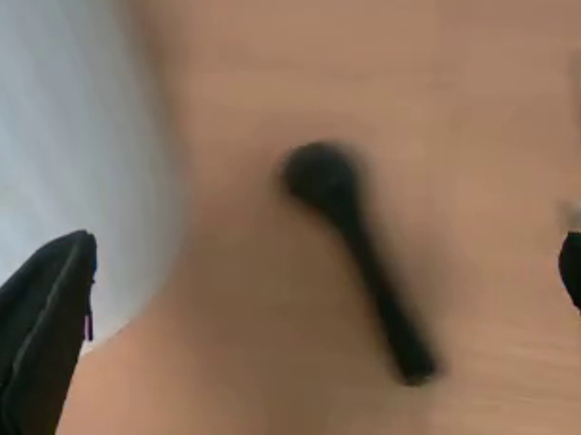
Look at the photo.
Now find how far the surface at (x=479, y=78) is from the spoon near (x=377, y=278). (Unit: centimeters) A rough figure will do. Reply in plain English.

The vector from the spoon near (x=377, y=278) to the surface at (x=479, y=78) has a length of 20 cm.

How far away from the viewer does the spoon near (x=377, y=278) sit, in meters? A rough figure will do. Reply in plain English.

The z-distance from the camera to the spoon near (x=377, y=278) is 0.31 m.

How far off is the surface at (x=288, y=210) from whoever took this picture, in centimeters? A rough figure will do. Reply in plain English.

Seen from the camera, the surface at (x=288, y=210) lies at a depth of 35 cm.

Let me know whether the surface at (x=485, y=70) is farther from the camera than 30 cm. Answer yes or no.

Yes

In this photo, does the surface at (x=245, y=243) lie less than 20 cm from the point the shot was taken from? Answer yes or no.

No

